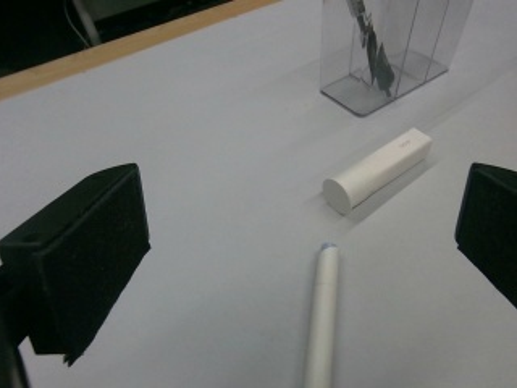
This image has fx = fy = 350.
1. Based on the photo, is the white block @ (375,168) too wide to grip with fingers that open to 0.01 meters? Format: JSON
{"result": true}
2. Centring the white block @ (375,168) horizontally in the frame: does it need to travel right or left? Format: JSON
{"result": "left"}
3. The white pen @ (322,316) needs to end up where the white block @ (375,168) is; how far left/right, up/down and forward/back should it go by the camera's axes? (Unit: m) Use signs: + is right and up and forward. Format: JSON
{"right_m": 0.043, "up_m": 0.082, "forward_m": 0.054}
